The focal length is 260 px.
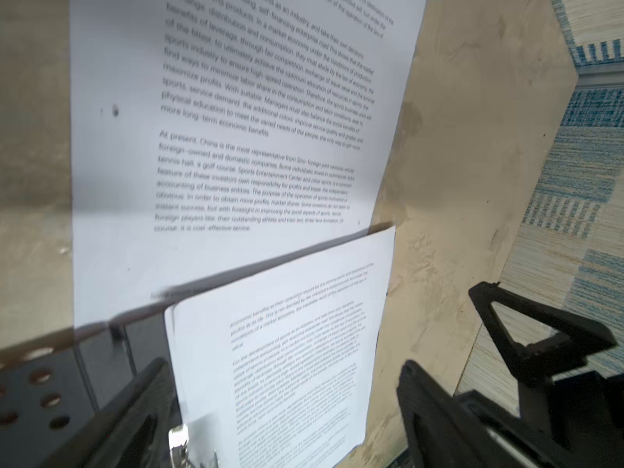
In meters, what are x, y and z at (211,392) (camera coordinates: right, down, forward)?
(-0.071, 0.103, 0.181)

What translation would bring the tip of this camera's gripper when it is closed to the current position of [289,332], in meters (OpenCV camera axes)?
(-0.012, 0.026, 0.120)

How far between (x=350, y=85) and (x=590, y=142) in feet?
2.068

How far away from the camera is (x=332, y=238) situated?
8.46 inches

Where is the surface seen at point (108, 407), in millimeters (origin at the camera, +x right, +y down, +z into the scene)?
(-49, 39, 60)

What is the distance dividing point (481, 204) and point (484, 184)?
0.096 feet

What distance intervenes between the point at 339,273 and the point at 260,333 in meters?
0.083

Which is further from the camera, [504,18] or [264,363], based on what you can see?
[504,18]

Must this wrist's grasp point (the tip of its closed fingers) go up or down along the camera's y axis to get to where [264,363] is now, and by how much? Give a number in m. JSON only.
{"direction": "down", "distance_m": 0.046}

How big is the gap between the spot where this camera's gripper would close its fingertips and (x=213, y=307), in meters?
0.086

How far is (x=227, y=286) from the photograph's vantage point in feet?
0.538

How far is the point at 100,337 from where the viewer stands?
0.124m

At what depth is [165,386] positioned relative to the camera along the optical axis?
84 mm

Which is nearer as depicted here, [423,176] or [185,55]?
[185,55]

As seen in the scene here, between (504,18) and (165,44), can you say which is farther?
(504,18)

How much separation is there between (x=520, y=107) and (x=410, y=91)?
0.275 metres

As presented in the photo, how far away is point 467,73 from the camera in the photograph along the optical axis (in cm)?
27.4

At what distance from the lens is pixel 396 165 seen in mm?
242

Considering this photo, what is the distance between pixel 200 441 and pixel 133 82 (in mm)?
217

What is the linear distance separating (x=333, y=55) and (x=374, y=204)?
0.381 ft

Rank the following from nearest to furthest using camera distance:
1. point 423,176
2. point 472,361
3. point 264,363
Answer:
point 264,363 → point 423,176 → point 472,361

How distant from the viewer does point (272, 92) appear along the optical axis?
147 mm

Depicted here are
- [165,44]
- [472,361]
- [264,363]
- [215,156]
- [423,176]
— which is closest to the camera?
[165,44]

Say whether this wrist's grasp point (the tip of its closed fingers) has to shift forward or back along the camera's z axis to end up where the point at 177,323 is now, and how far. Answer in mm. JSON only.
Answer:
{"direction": "forward", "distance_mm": 54}

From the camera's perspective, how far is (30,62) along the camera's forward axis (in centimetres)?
8.6

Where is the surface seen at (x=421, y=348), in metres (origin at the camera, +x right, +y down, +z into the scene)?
(0.170, 0.167, 0.429)

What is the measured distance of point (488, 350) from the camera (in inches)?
25.59
